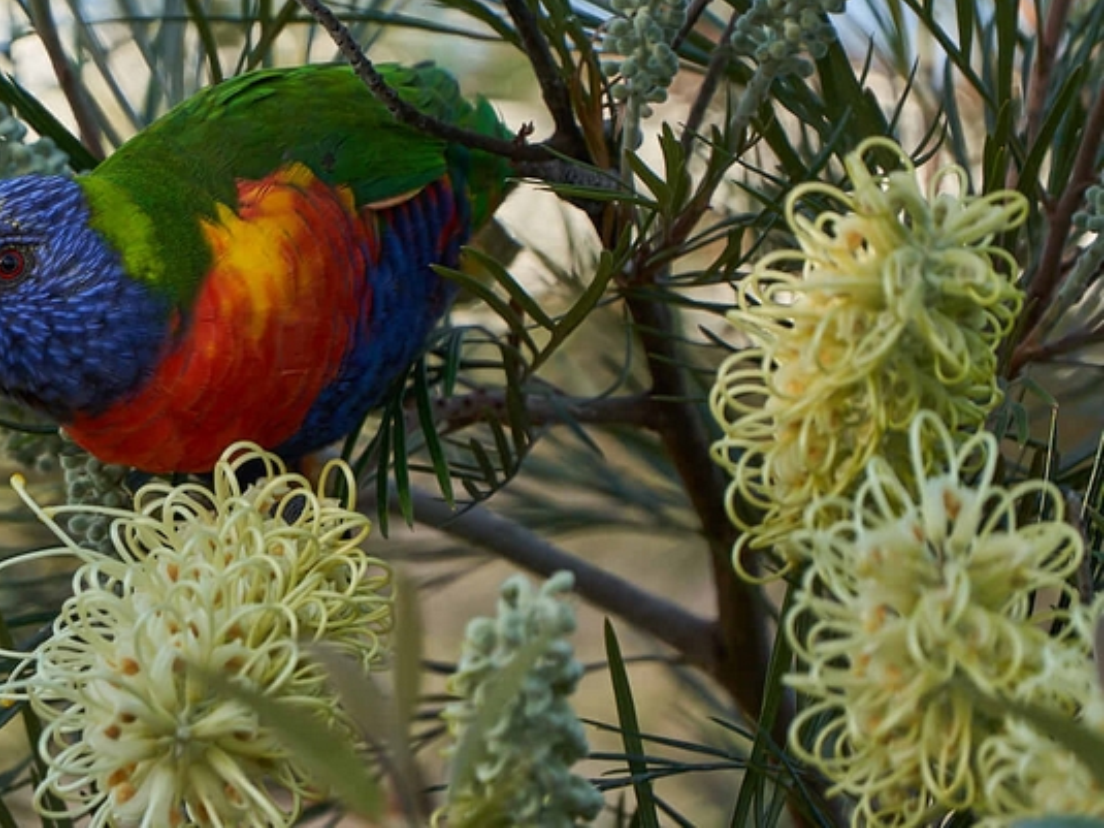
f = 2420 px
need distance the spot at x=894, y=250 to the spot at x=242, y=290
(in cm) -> 30.9
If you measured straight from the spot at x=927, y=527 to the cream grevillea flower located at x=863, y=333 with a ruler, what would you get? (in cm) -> 4.7
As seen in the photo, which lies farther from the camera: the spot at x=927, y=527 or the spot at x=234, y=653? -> spot at x=234, y=653
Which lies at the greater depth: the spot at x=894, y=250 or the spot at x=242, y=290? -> spot at x=242, y=290
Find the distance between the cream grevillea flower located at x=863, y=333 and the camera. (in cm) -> 53.6
